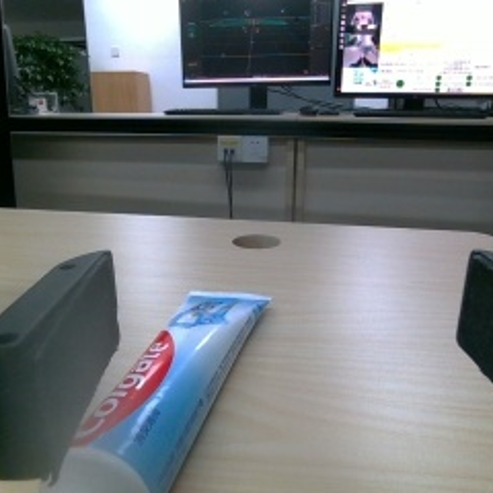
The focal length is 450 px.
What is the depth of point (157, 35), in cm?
296.8
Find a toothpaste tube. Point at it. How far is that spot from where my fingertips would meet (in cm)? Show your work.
Where the fingertips would meet: pixel (285, 272), depth ≈ 11.2 cm
Toothpaste tube: pixel (169, 374), depth ≈ 18.1 cm
Forward = object depth - fingertip depth = 18.1 - 11.2 = 6.9 cm
Right of the fingertips ≈ -4.1 cm
Down from the fingertips ≈ 4.6 cm
Total distance = sqrt(forward^2 + right^2 + down^2) = sqrt(6.9^2 + (-4.1)^2 + 4.6^2) = 9.3 cm
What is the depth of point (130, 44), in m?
3.02
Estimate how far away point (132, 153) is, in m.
1.57
